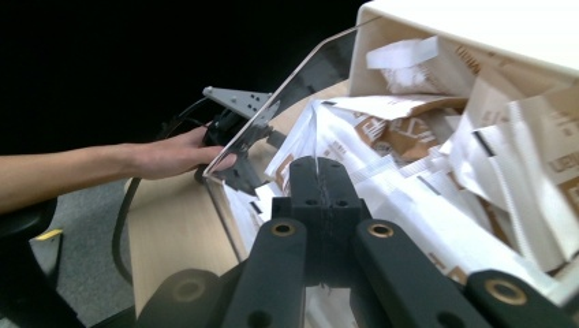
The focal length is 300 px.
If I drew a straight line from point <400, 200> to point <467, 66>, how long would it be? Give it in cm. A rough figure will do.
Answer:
7 cm or so.
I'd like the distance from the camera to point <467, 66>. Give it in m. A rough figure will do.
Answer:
It's roughly 0.13 m from the lens.
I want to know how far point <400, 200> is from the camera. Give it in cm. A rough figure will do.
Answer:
It's about 11 cm away.
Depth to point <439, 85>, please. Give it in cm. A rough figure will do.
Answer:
It's roughly 14 cm from the lens.
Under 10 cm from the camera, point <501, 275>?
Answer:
yes
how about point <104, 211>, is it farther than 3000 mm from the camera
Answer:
no
